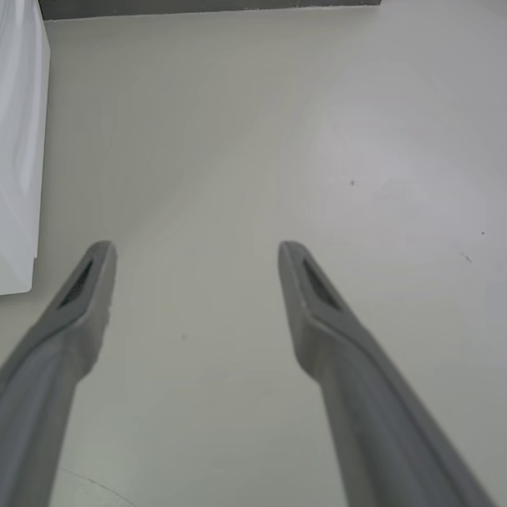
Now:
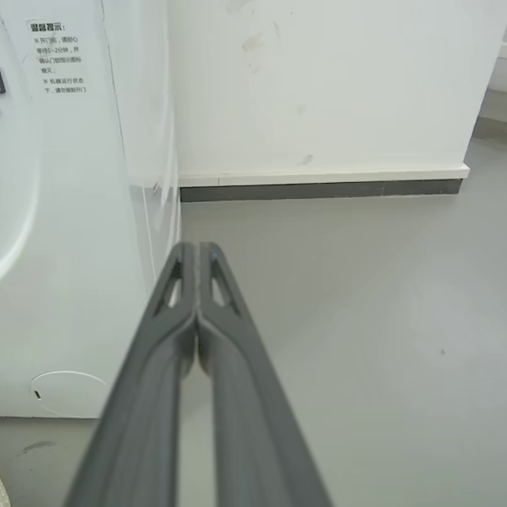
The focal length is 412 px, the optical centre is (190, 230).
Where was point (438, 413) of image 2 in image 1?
[342, 252]
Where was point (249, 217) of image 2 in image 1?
[137, 36]
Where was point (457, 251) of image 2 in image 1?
[373, 73]
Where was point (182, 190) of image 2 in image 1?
[42, 1]
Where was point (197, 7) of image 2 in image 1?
out of view
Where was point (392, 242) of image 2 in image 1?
[304, 64]
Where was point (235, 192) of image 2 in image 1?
[118, 3]
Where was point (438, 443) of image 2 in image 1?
[340, 284]
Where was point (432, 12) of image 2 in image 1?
out of view
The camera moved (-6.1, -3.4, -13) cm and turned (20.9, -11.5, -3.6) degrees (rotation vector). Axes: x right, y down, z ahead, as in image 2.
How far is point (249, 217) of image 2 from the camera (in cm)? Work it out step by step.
Match in image 1: (137, 36)
Lens distortion: small
Corrected for the turn = (137, 36) rotated by (-20.9, 11.5, 3.6) degrees = (229, 199)
Shift in x = 229 − 249 = -20 px
Pixels from centre = 229 − 190 = 39 px
Depth = (focal length × move right − pixels from centre × move ahead) / shift = (412 × (-6.1) − 39 × (-13)) / (-20) = (-2513.2 − (-507)) / (-20) = -2006.2 / (-20) = 100.3 cm
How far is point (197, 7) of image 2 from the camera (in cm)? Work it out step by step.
Match in image 1: out of view, so can't triangulate
Estimated depth ≈ 80.3 cm
